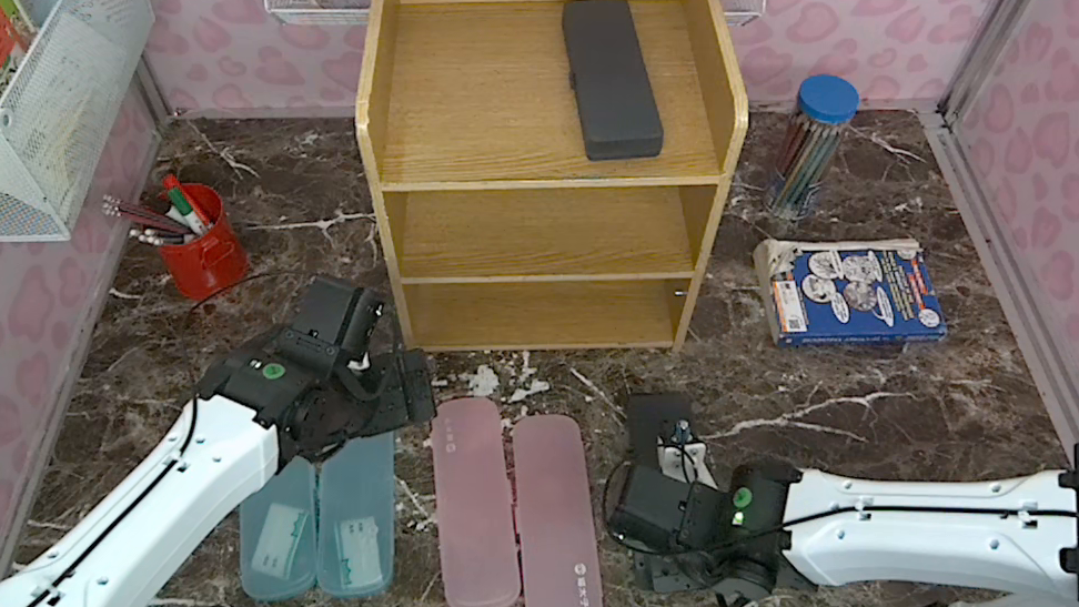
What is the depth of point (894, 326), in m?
0.974
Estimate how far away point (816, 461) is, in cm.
89.8
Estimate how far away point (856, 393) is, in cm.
94.9
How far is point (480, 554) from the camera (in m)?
0.828
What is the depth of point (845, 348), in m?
0.985
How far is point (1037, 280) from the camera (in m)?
1.093
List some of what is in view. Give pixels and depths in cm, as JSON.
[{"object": "wooden three-tier shelf", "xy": [506, 236], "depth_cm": 88.6}, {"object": "blue white box", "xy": [814, 291], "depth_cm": 100.1}, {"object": "blue-lid pencil tube", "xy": [828, 103], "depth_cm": 96.4}]
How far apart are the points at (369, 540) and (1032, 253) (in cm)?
92.5
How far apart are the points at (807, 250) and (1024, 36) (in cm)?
43.8
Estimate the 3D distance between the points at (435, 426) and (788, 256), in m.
0.473
